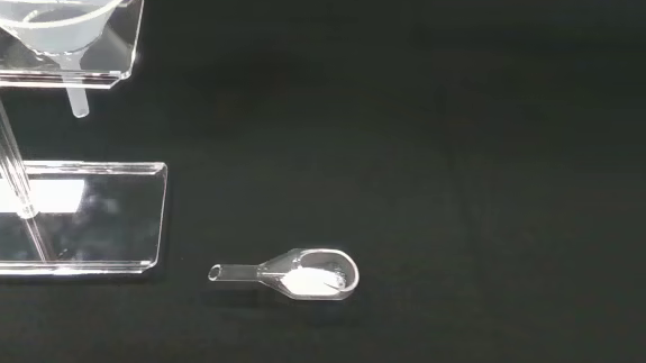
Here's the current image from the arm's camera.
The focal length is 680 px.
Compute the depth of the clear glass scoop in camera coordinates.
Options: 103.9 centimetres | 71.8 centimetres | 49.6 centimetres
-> 49.6 centimetres
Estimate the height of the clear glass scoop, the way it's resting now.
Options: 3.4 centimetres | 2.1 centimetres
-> 2.1 centimetres
